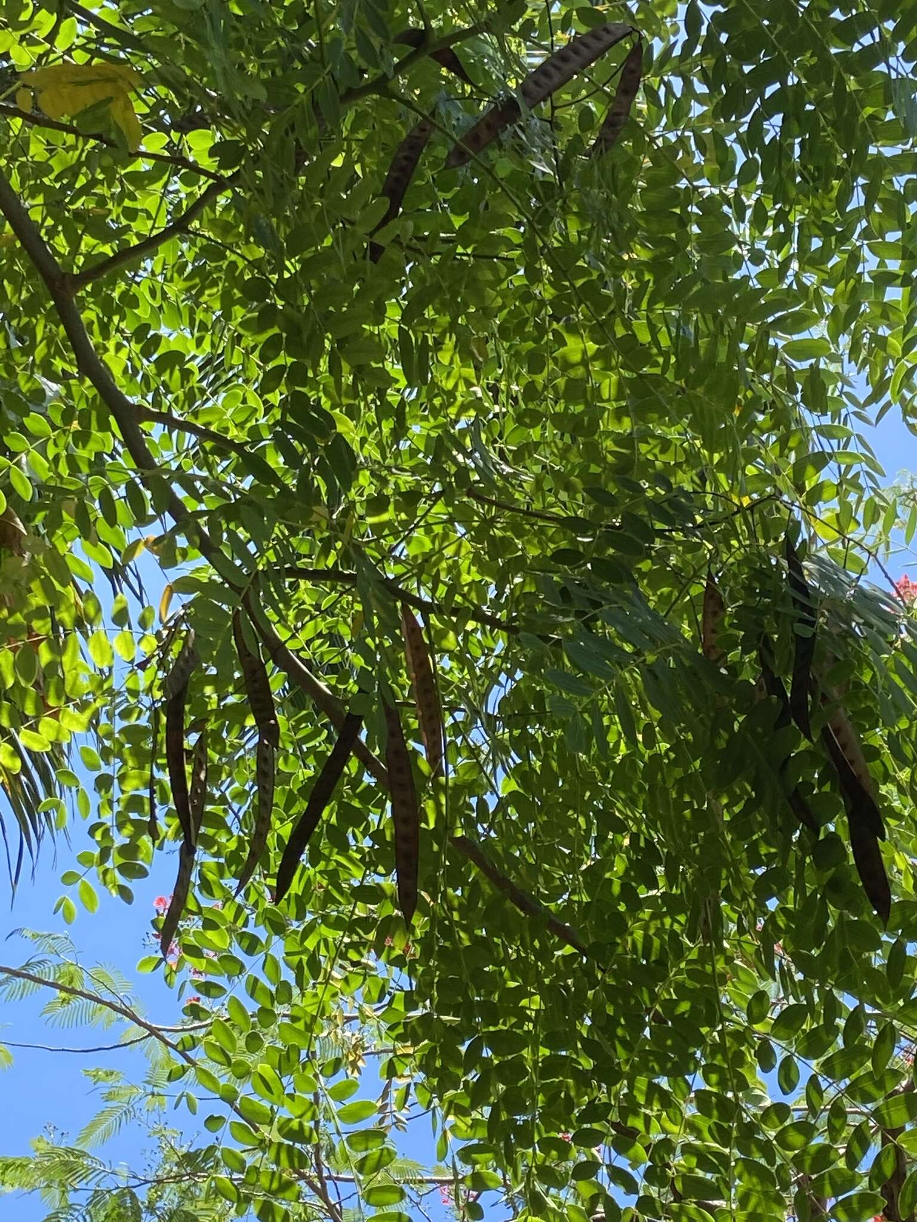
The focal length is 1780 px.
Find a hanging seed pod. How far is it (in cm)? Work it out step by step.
Position in the image: (402, 811)
Edge pixels: (388, 704), (410, 922)
Span in the image = sqrt((410 - 388)^2 + (922 - 704)^2) = 219 px
True span: about 14.6 cm
Depth = focal length * true span / span in the image = 1780 * 14.6 / 219 = 118.7 cm
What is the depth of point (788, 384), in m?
1.349
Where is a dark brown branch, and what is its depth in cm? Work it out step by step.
Position in the image: (408, 596)
Edge pixels: (285, 570), (517, 628)
Span in the image = sqrt((517 - 285)^2 + (628 - 570)^2) = 239 px
True span: about 17.4 cm
Depth = focal length * true span / span in the image = 1780 * 17.4 / 239 = 129.6 cm
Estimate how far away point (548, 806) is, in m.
1.349
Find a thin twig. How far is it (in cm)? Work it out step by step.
Position in the image: (153, 237)
Edge pixels: (71, 290), (239, 176)
Span in the image = sqrt((239 - 71)^2 + (290 - 176)^2) = 203 px
True span: about 13.9 cm
Depth = focal length * true span / span in the image = 1780 * 13.9 / 203 = 121.9 cm
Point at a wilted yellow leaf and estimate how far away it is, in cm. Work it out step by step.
Position in the image: (86, 93)
Edge pixels: (21, 80), (132, 103)
Span in the image = sqrt((132 - 21)^2 + (103 - 80)^2) = 113 px
True span: about 7.8 cm
Depth = focal length * true span / span in the image = 1780 * 7.8 / 113 = 122.9 cm
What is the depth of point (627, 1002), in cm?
127.5
